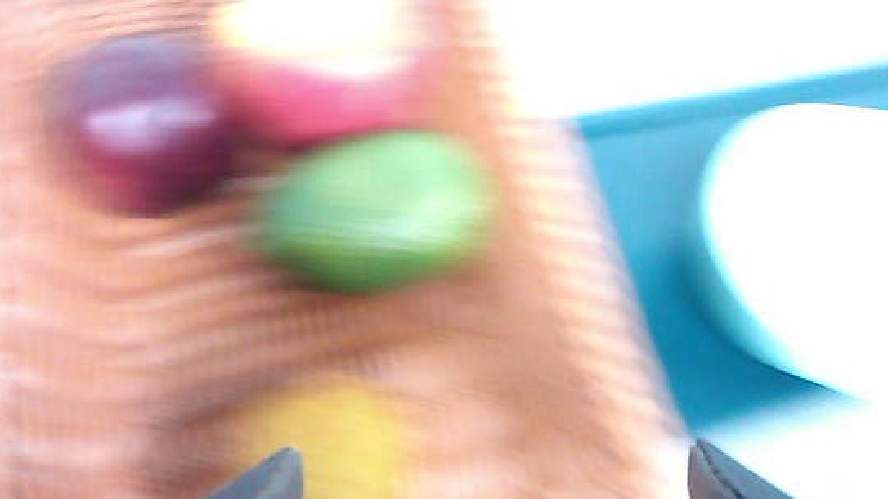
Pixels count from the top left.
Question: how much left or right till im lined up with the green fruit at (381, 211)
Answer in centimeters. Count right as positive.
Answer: -4.1

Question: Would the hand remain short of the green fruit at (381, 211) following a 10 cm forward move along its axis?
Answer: yes

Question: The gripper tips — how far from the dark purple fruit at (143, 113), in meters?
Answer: 0.189

